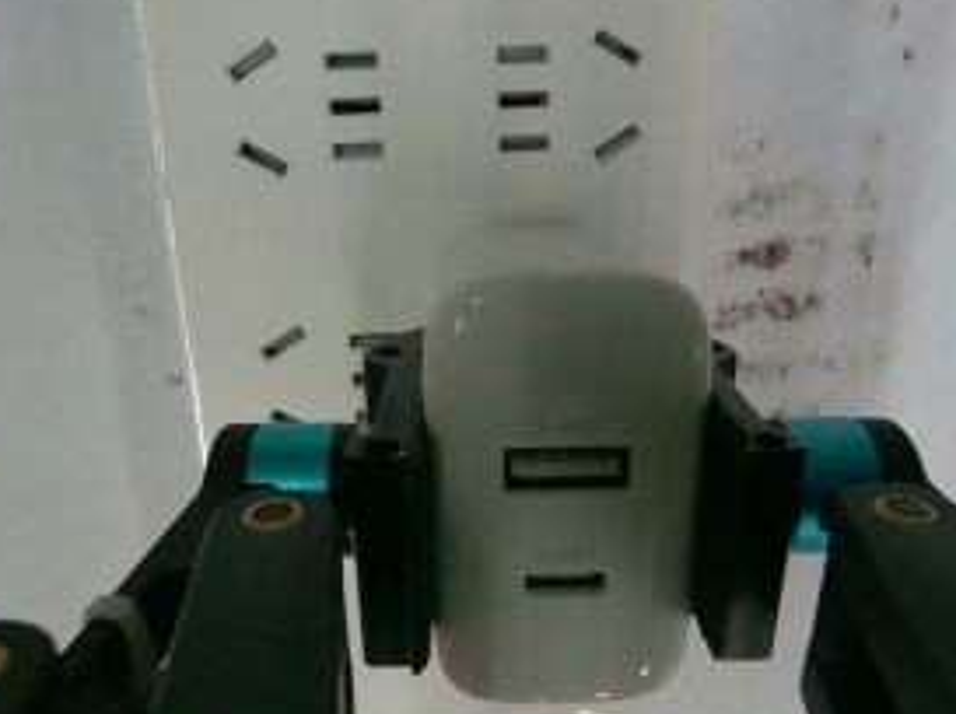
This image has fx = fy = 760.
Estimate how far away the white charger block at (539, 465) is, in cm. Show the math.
True span ≈ 3.1 cm
Edge pixels: (435, 465), (698, 465)
Span in pixels = 698 - 435 = 263 px
Depth = focal length * true span / span in pixels = 760 * 3.1 / 263 = 9.0 cm
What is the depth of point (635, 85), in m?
0.114
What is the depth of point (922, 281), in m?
0.155
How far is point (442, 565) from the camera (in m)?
0.092
